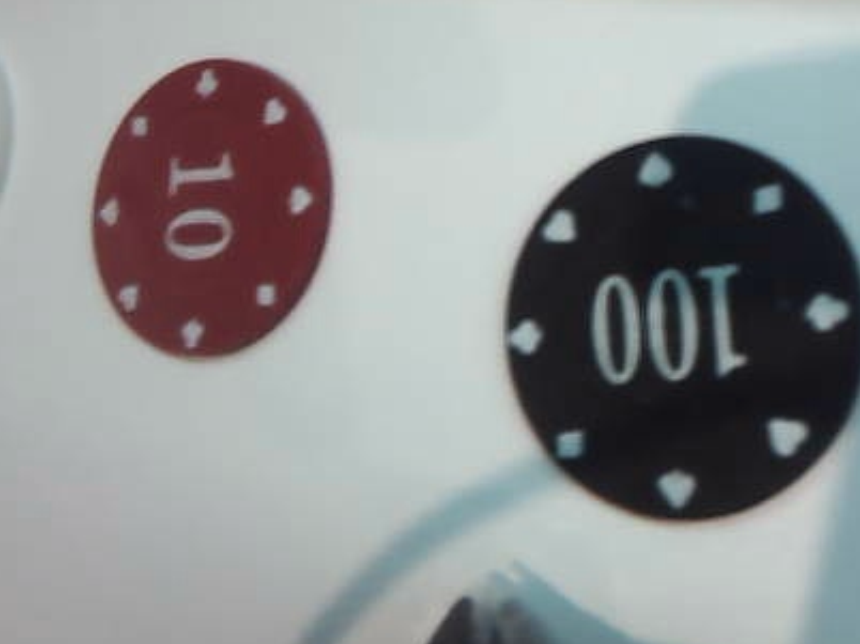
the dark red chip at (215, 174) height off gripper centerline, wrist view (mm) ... up: 20
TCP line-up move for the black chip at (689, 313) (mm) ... right: 20; up: 20
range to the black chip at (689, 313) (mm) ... 103
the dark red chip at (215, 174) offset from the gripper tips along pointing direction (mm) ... 51
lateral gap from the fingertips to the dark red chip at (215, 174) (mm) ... left: 40
